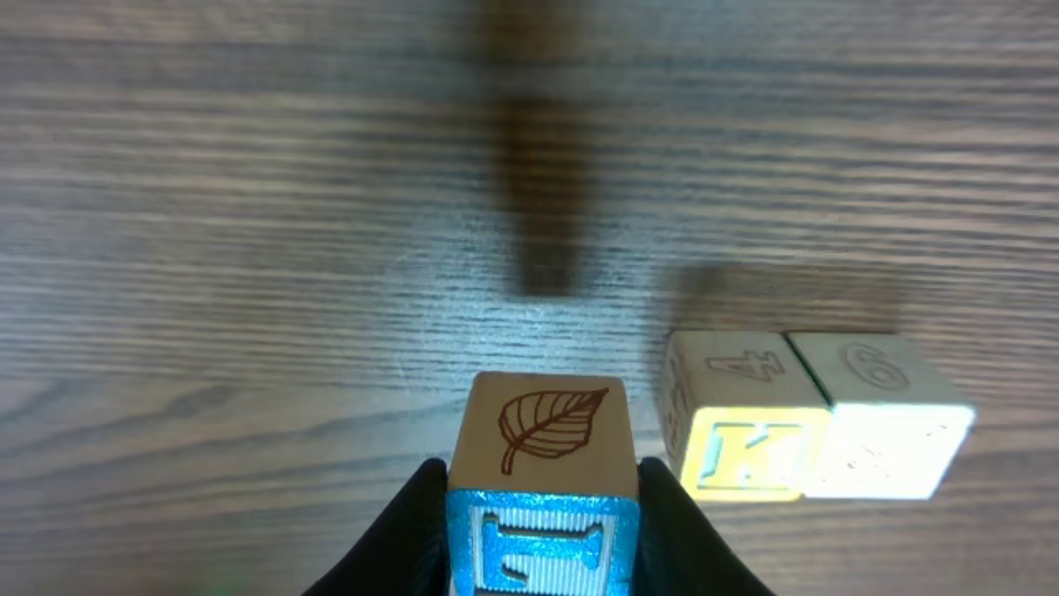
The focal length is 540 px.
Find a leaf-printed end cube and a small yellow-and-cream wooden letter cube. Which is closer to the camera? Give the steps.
Leaf-printed end cube: at (541, 474), depth: about 8.2 cm
Small yellow-and-cream wooden letter cube: at (740, 399), depth: about 11.9 cm
Comparison: 8.2 < 11.9
Closer to the camera: leaf-printed end cube
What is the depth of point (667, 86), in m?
0.113
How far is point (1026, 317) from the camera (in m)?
0.139
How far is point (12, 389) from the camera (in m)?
0.159
